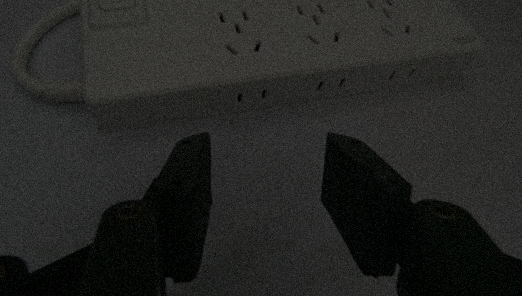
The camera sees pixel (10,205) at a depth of 13.4 centimeters.
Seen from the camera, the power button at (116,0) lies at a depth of 16.5 centimeters.
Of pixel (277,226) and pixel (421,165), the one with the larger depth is pixel (421,165).
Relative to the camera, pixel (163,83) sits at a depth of 14.8 centimeters.
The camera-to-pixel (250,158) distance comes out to 16.1 centimeters.
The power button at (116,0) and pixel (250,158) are 10.7 centimeters apart.
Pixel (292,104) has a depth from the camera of 18.0 centimeters.
